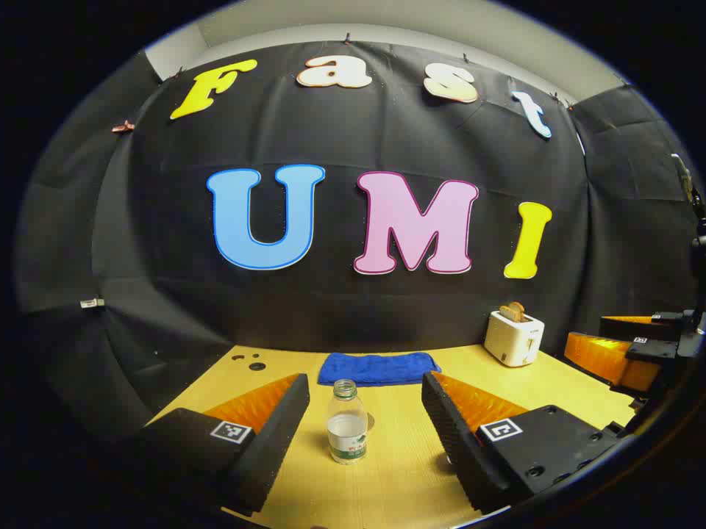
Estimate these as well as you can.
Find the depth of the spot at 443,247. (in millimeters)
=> 601 mm
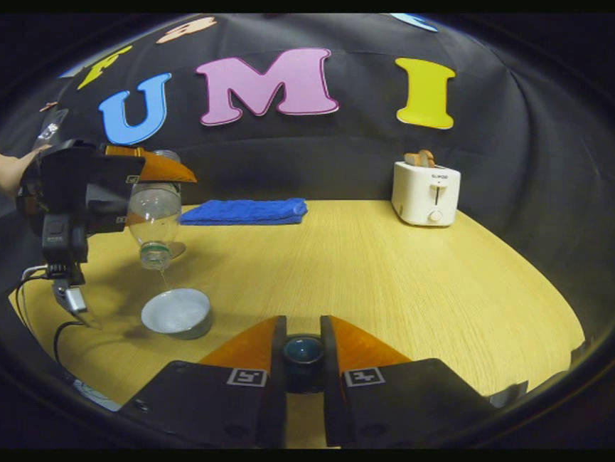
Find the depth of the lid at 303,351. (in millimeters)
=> 104 mm
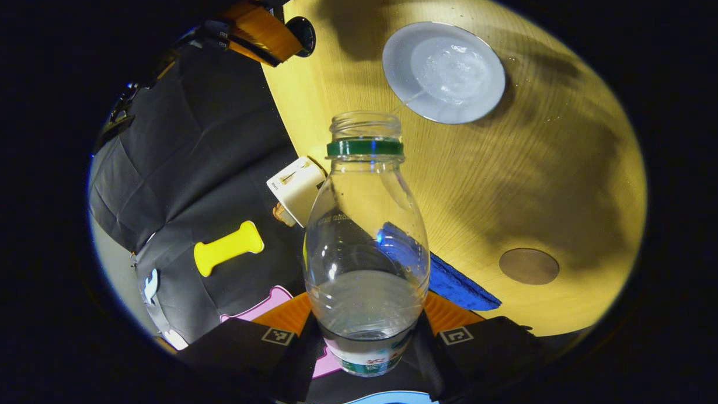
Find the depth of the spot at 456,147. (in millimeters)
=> 146 mm
